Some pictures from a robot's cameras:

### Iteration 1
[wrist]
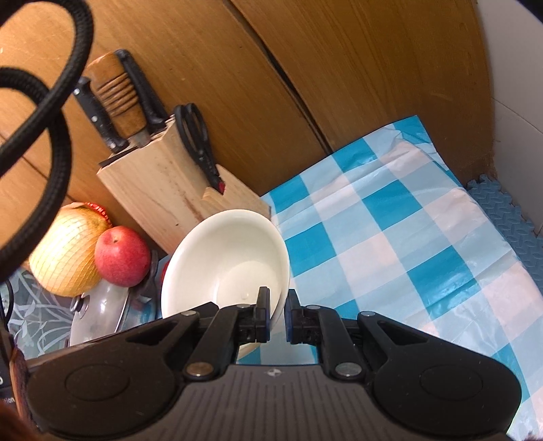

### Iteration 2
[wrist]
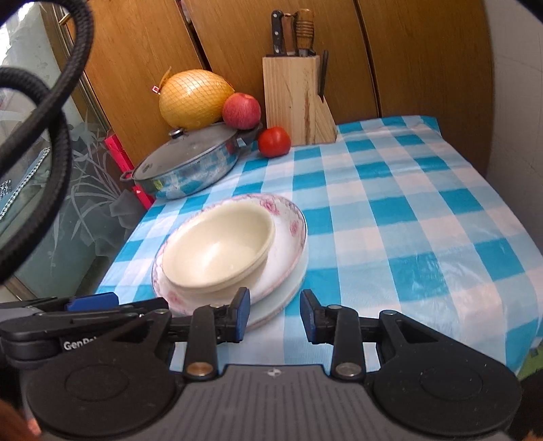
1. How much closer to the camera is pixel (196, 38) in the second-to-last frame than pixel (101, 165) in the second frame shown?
53.7 centimeters
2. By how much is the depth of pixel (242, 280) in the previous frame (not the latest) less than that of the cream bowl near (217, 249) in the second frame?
8.6 centimeters
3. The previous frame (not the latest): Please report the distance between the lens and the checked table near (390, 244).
around 24.2 centimeters
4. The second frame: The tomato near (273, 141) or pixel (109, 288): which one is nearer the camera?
pixel (109, 288)
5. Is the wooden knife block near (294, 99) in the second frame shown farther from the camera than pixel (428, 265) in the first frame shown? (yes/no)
yes
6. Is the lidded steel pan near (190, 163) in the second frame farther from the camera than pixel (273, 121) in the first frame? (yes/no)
yes
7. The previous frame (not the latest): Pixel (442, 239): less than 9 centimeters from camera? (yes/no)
no
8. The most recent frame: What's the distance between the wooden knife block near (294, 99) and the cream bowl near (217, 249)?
around 37.4 centimeters
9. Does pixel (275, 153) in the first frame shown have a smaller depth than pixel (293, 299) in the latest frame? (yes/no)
no
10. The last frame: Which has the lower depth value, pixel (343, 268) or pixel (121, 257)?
pixel (343, 268)
